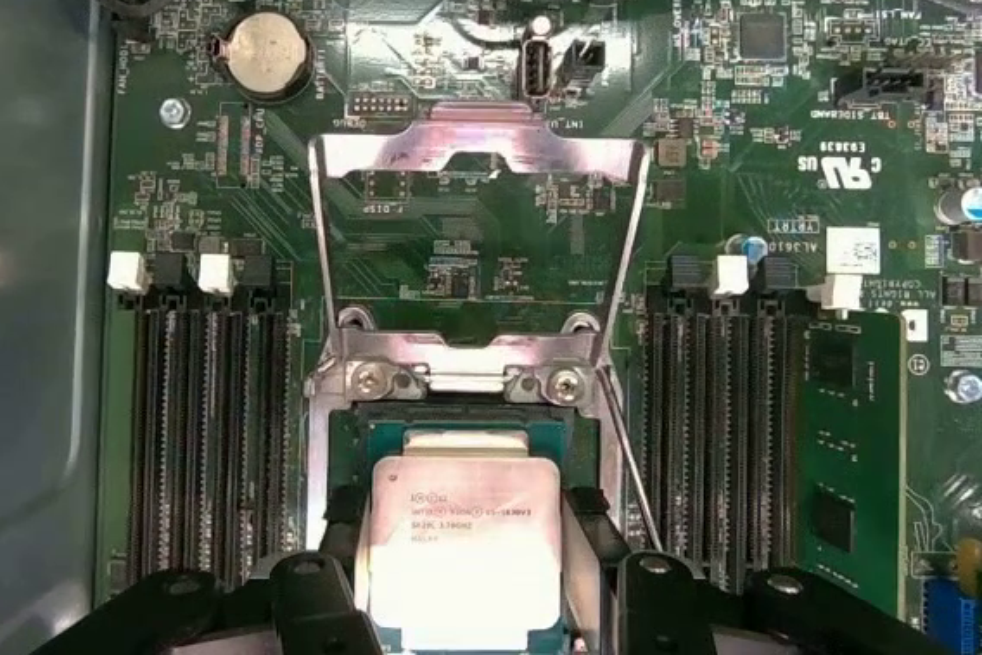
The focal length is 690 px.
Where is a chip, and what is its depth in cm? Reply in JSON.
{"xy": [761, 28], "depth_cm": 16.9}
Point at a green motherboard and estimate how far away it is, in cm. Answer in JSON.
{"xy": [803, 102], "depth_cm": 16.8}
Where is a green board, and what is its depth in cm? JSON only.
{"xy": [718, 75], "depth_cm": 16.9}
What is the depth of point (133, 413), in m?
0.167
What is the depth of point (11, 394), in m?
0.139
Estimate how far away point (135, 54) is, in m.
0.173
